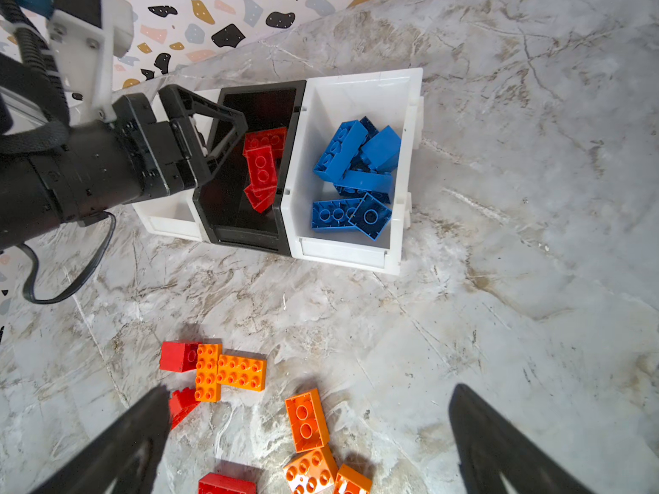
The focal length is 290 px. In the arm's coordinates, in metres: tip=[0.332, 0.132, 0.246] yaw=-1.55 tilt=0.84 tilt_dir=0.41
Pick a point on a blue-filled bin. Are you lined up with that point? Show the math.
Blue-filled bin: at (342, 250)
Spot straight below the gripper: (393, 352)
Gap right in the image ≈ -0.038 m
Gap up in the image ≈ 0.096 m
Image right, in the arm's axes = (cos(yaw), sin(yaw)) = (cos(-1.55), sin(-1.55)) = (0.021, -1.000)
Image up, in the arm's axes = (-sin(yaw), cos(yaw)) = (1.000, 0.021)
Move = gap right × image right + gap up × image up = -0.038 × (0.021, -1.000) + 0.096 × (1.000, 0.021) = (0.095, 0.040) m
Goal = tip + move = (0.332, 0.132) + (0.095, 0.040) = (0.427, 0.172) m
Length of the move = √(0.095² + 0.040²) = 0.103 m
Lined up (within 0.02 m)? 0.103 ≥ 0.02, so no
